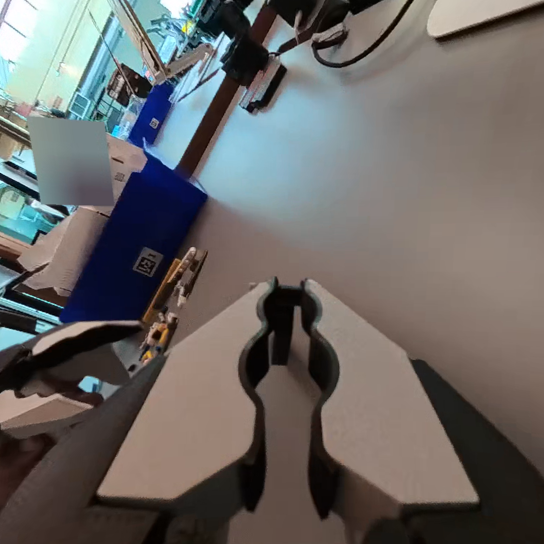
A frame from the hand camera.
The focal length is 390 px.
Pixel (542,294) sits 4.8 inches from the camera.
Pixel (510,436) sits 4.3 inches from the camera.
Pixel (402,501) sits 2.3 inches from the camera.
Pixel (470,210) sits 6.4 inches from the camera.
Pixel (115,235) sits 22.3 inches from the camera.
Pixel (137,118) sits 75.7 inches from the camera.
